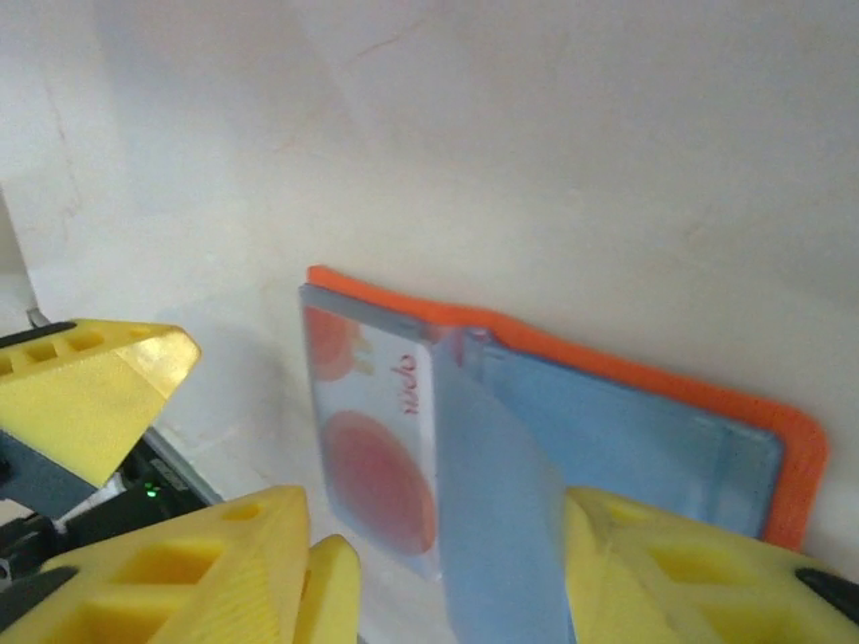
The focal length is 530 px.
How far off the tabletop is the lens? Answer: 10.2 cm
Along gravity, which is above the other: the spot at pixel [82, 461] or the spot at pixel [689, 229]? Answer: the spot at pixel [82, 461]
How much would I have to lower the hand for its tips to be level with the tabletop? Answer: 4.8 cm
